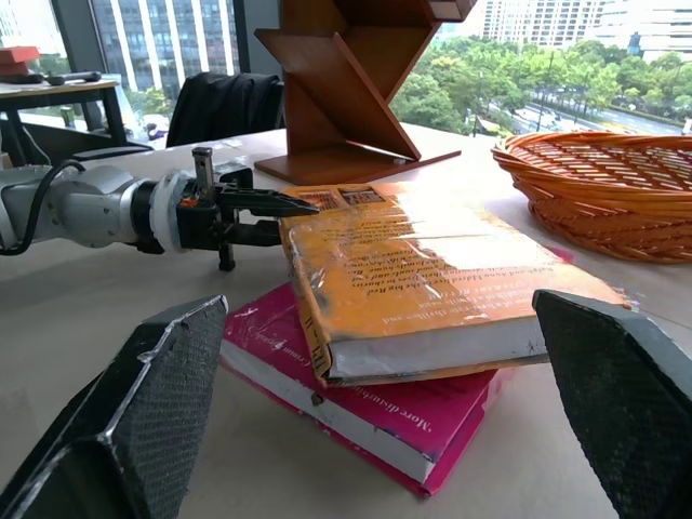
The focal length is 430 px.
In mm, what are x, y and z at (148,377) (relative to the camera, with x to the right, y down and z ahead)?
(-29, 17, 64)

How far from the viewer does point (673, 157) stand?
1.543ft

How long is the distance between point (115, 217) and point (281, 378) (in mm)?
187

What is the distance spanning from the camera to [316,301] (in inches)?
8.12

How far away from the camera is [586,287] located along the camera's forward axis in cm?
19.5

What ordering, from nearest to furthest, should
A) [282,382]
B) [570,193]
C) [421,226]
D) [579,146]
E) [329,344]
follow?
[329,344] → [282,382] → [421,226] → [570,193] → [579,146]

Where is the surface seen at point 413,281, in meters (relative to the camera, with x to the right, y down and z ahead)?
(0.037, 0.011, 0.220)

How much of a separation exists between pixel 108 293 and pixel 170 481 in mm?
302

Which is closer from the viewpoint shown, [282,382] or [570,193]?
[282,382]

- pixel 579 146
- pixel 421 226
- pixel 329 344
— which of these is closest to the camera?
pixel 329 344

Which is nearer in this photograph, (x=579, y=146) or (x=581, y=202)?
(x=581, y=202)

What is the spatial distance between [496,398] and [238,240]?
208mm

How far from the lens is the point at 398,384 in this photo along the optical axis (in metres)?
0.204

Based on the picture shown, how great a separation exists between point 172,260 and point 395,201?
7.78 inches

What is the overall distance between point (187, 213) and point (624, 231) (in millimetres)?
342

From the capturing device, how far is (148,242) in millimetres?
321

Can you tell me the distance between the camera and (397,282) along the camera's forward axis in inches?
8.63

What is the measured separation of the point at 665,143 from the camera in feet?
1.557

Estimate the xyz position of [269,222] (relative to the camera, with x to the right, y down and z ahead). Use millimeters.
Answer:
(-54, -30, 331)

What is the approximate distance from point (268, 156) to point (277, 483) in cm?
55.6

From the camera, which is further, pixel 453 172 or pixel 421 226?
pixel 453 172

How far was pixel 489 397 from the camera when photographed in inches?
8.95

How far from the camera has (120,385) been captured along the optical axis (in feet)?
0.201
